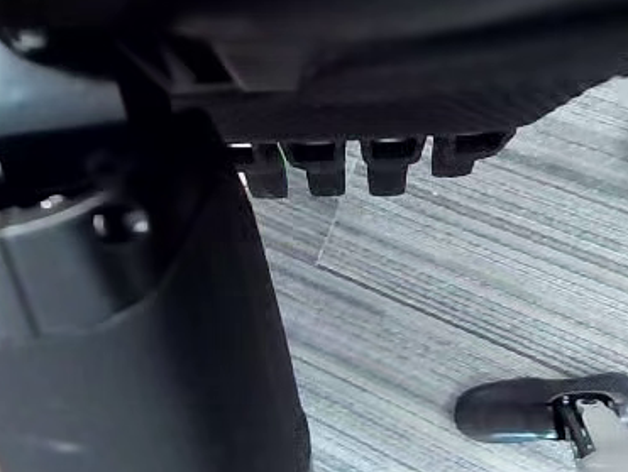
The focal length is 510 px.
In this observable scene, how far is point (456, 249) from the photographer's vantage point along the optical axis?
58.7 cm

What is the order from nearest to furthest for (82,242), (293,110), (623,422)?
(82,242), (293,110), (623,422)

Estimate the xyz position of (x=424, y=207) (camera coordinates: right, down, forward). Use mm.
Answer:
(129, -34, 597)

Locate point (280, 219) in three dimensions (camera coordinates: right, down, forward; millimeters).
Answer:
(-42, -21, 650)

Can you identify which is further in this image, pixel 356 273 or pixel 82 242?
pixel 356 273

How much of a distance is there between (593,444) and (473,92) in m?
0.505

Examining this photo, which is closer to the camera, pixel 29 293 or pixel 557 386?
pixel 29 293

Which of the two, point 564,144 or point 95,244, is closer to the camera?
point 95,244

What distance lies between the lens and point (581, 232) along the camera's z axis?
21.54 inches

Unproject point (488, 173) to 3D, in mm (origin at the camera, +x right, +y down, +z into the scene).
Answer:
(197, -71, 576)

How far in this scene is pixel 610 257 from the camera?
539 millimetres

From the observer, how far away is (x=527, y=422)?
0.540 m

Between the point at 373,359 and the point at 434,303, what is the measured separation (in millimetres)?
102

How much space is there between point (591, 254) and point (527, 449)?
0.232 metres

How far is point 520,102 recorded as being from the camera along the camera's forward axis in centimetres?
6.8

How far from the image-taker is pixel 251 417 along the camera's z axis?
5.9 centimetres

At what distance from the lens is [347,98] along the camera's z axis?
0.064 meters

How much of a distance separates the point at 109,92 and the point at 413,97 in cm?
3.5

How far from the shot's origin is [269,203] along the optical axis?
0.653m

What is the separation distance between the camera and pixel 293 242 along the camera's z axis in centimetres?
64.5

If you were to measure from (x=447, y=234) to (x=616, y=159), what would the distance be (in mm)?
190

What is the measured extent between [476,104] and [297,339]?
1.960 feet

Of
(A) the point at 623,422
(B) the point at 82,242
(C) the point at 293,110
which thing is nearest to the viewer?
(B) the point at 82,242
